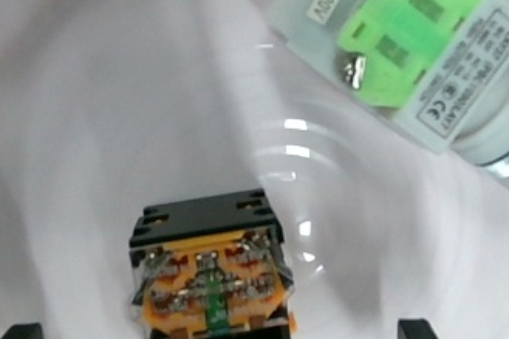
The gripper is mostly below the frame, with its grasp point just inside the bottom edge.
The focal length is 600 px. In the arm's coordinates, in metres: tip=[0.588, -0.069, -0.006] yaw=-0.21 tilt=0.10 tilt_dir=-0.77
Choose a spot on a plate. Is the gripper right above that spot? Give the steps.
Plate: pixel (113, 79)
Where the gripper would land: (221, 331)
Error right in the image ≈ -0.024 m
Error up in the image ≈ 0.070 m
Image right, in the arm's axes = (cos(yaw), sin(yaw)) = (cos(-0.21), sin(-0.21)) = (0.978, -0.208)
Image up, in the arm's axes = (-sin(yaw), cos(yaw)) = (0.208, 0.978)
Move = error right × image right + error up × image up = -0.024 × (0.978, -0.208) + 0.070 × (0.208, 0.978) = (-0.009, 0.073) m
New position = tip + move = (0.588, -0.069) + (-0.009, 0.073) = (0.579, 0.004) m
Distance to move = √((-0.009)² + 0.073²) = 0.074 m
Lined up (within 0.02 m)? 0.074 ≥ 0.02, so no
